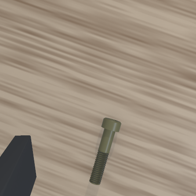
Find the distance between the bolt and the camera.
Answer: about 20.1 centimetres
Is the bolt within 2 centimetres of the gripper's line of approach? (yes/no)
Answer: no
